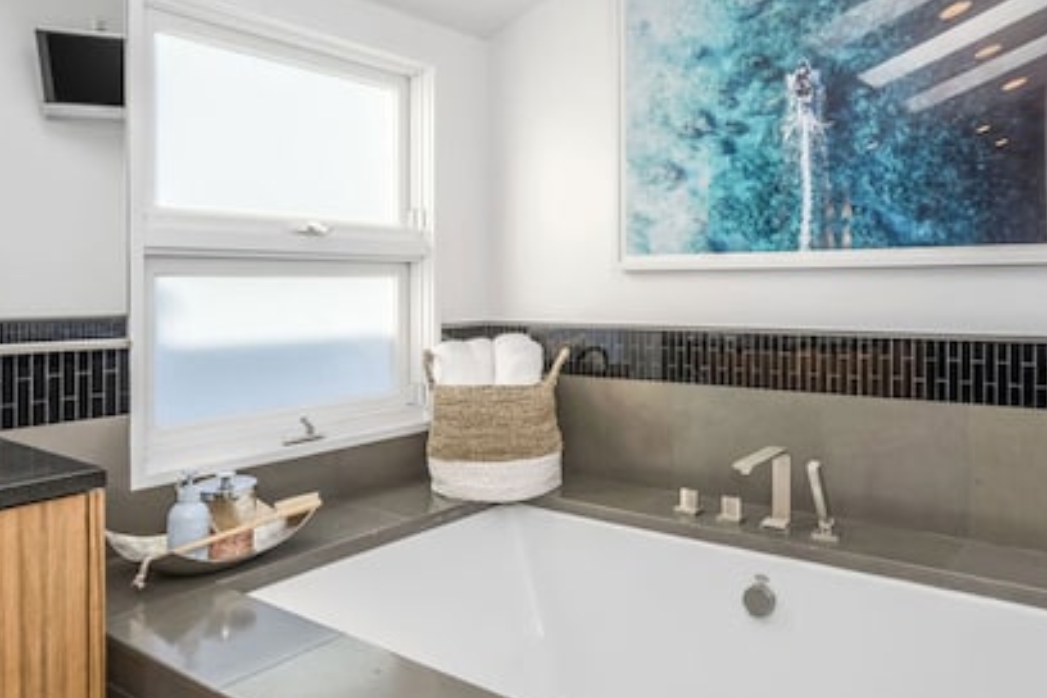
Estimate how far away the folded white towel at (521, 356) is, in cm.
239.3
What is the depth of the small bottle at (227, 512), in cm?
186.3
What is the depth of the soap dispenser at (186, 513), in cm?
175.9
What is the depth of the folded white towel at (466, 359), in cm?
235.7
